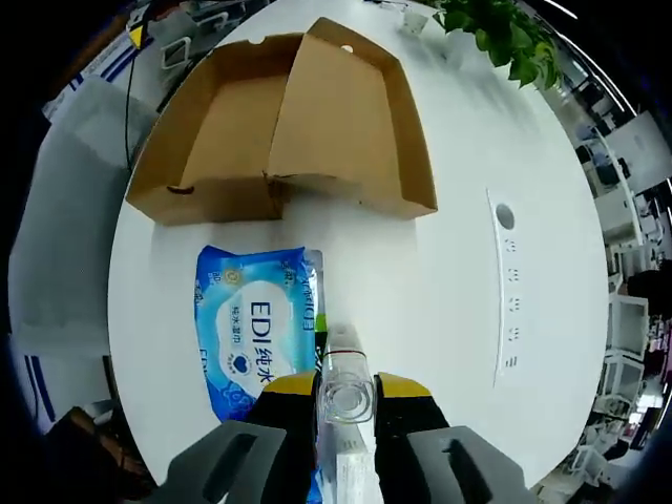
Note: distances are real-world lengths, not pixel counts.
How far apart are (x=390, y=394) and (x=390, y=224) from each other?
0.618 ft

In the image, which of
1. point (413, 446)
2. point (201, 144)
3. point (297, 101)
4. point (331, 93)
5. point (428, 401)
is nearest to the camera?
point (413, 446)

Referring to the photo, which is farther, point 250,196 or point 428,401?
point 250,196

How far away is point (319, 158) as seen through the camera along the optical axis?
0.551ft

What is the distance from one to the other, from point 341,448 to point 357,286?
16.0 centimetres

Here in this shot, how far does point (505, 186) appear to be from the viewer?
275 mm

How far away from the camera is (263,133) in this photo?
23.4 cm

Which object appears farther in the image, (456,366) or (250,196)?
(456,366)

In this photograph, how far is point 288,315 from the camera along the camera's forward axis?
0.593ft

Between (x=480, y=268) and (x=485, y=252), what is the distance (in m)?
0.024

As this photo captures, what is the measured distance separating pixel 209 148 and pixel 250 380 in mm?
286

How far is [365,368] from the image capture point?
11.8 centimetres

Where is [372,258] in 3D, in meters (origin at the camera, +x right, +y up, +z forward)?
(0.027, 0.012, 0.231)

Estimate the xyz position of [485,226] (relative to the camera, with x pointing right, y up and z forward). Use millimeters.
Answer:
(189, 59, 256)

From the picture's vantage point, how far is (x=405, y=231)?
0.240 m

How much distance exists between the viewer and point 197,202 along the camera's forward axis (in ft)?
0.522

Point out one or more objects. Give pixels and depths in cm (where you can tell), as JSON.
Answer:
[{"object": "white socket strip", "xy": [506, 282], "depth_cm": 24.9}, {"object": "soft blue wipes pack", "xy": [256, 332], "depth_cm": 17.6}, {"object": "small clear bottle", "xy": [342, 357]}, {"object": "box", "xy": [285, 127], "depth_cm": 14.8}]

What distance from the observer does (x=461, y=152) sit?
0.888 feet
